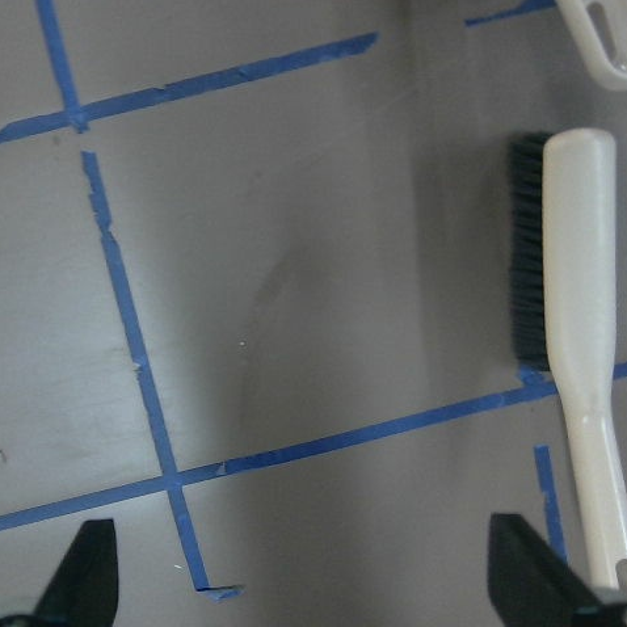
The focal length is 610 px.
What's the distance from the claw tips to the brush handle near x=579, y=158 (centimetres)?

26.3

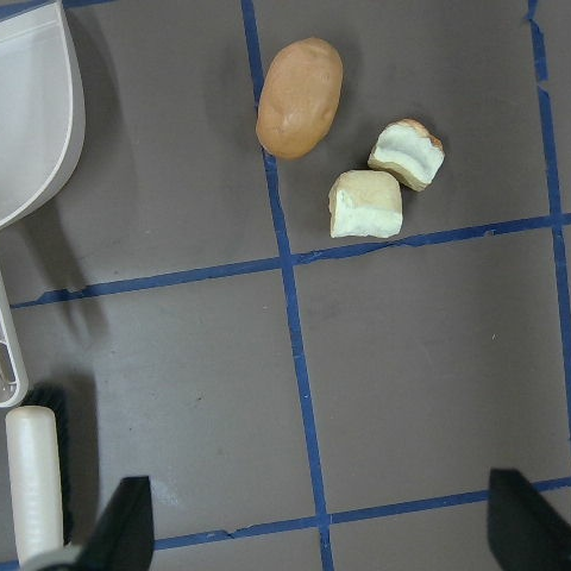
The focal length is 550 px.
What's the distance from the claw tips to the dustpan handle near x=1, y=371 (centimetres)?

31.9

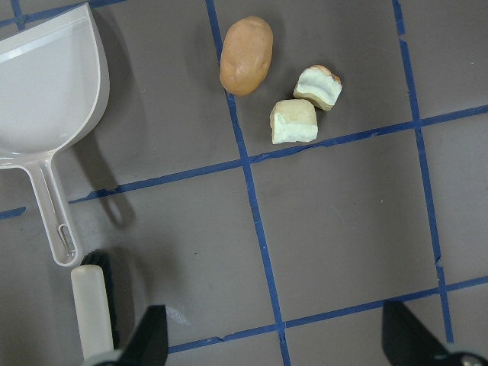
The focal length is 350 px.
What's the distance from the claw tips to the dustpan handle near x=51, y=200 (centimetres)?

33.7

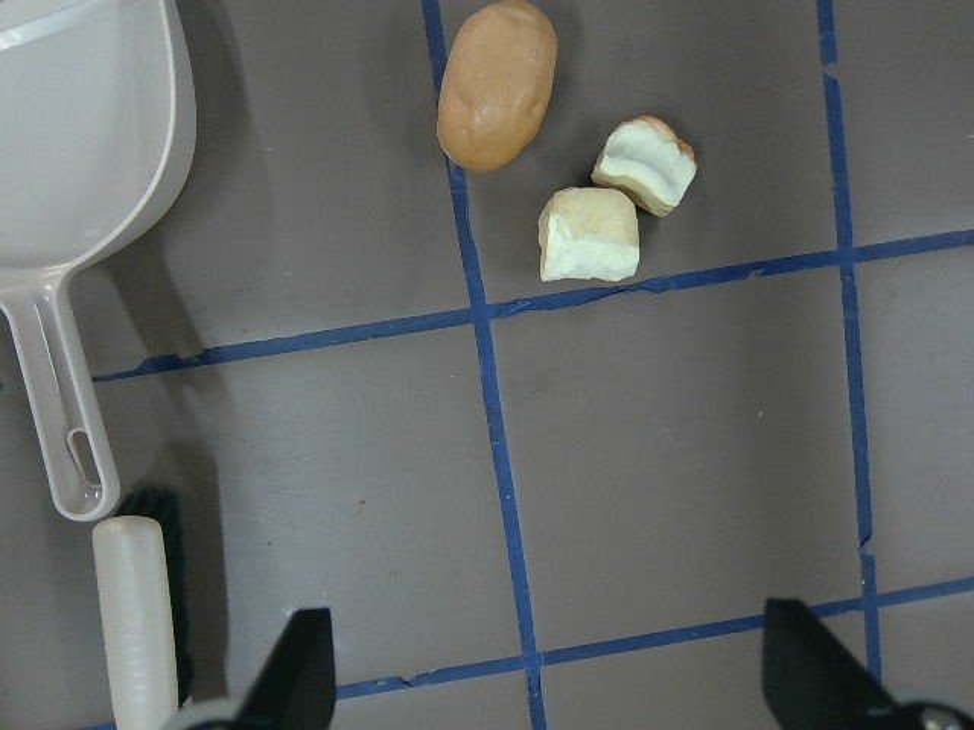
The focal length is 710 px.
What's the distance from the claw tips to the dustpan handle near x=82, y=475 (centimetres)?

30.4

